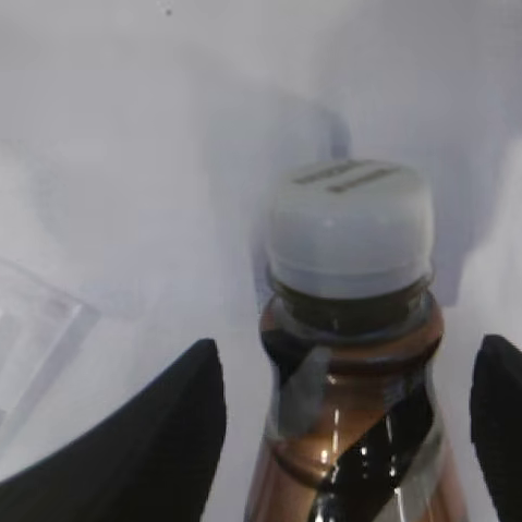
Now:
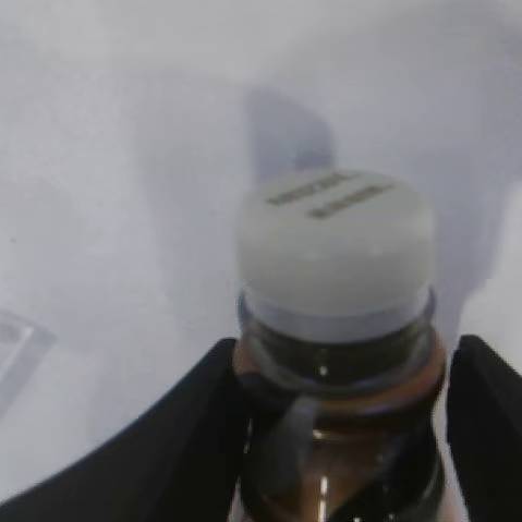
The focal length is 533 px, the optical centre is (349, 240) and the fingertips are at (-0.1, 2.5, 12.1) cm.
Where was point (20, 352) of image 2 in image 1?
[69, 326]
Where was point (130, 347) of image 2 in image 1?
[167, 322]
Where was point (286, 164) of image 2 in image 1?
[309, 158]
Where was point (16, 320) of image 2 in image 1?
[67, 298]
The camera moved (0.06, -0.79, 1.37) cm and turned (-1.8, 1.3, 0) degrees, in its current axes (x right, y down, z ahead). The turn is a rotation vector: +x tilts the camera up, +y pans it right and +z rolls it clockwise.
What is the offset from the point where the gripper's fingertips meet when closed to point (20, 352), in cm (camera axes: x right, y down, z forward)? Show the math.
In image 1: (69, 326)
Lens distortion: small
With the camera's turn undone = (69, 326) rotated by (1.8, -1.3, 0) degrees = (55, 310)
Shift in y = 310 - 352 = -42 px
Pixels from centre = 310 - 240 = 70 px
Depth = (focal length * move down - pixels from centre * move ahead) / shift = (533 * (-0.79) - 70 * 1.37) / (-42) = (-421.07 - 95.9) / (-42) = -516.97 / (-42) = 12.3 cm
Right of the camera = (x - centre x) * depth / focal length = (20 - 349) * 12.3 / 533 = -7.6 cm
Down from the camera = (y - centre y) * depth / focal length = (352 - 240) * 12.3 / 533 = 2.6 cm
From the fingertips = (right, down, depth) - fingertips = (-7.6, 2.6, 12.3) - (-0.1, 2.5, 12.1) = (-7.5, 0.1, 0.2) cm
Between the fingers? no
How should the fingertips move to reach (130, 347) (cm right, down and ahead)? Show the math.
In image 1: (167, 322)
Lens distortion: small
With the camera's turn undone = (167, 322) rotated by (1.8, -1.3, 0) degrees = (154, 306)
Shift in y = 306 - 347 = -41 px
Pixels from centre = 306 - 240 = 66 px
Depth = (focal length * move down - pixels from centre * move ahead) / shift = (533 * (-0.79) - 66 * 1.37) / (-41) = (-421.07 - 90.42) / (-41) = -511.49 / (-41) = 12.5 cm
Right of the camera = (x - centre x) * depth / focal length = (130 - 349) * 12.5 / 533 = -5.1 cm
Down from the camera = (y - centre y) * depth / focal length = (347 - 240) * 12.5 / 533 = 2.5 cm
From the fingertips = (right, down, depth) - fingertips = (-5.1, 2.5, 12.5) - (-0.1, 2.5, 12.1) = (-5.0, 0.0, 0.4) cm
Between the fingers? maybe
